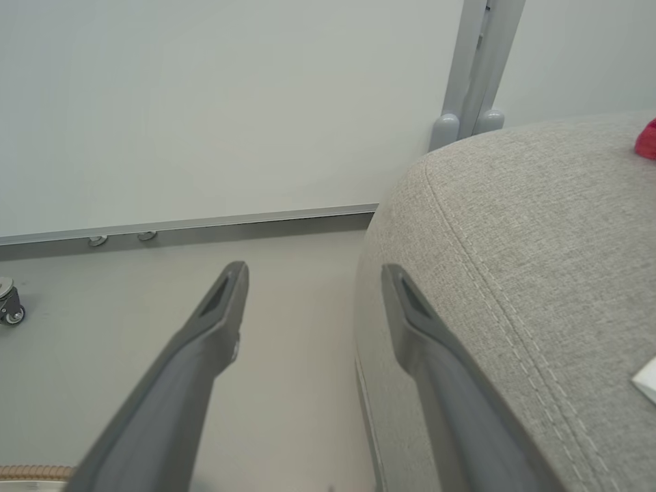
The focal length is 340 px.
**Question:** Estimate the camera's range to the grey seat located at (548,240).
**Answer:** 17.2 cm

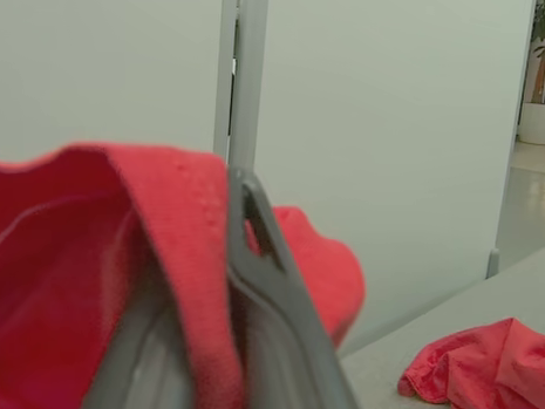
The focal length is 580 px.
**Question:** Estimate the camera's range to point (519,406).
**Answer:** 52.0 cm

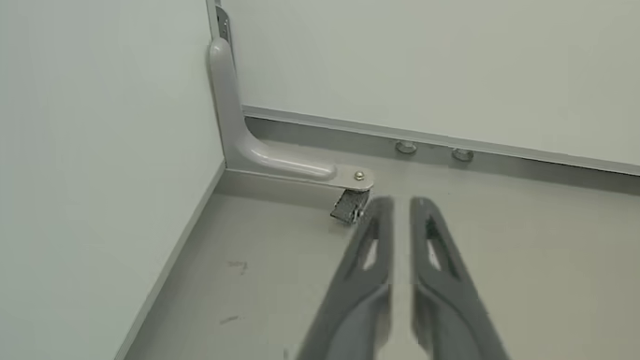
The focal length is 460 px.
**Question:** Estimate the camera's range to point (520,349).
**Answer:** 52.9 cm

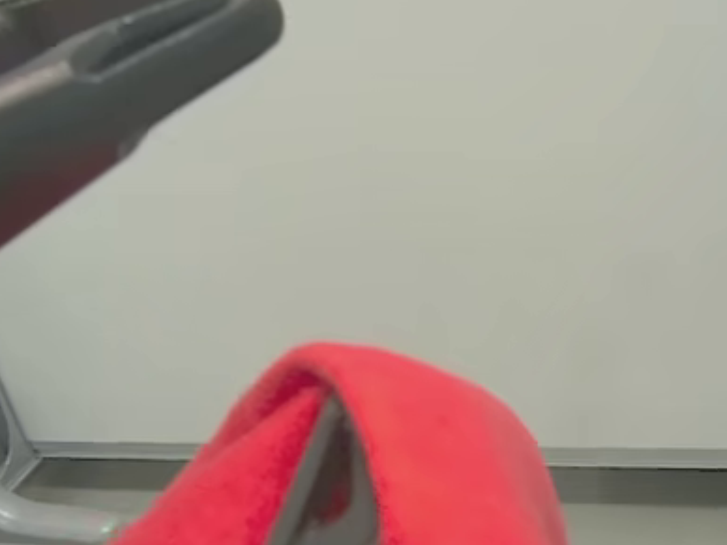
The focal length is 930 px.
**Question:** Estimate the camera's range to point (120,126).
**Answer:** 13.0 cm

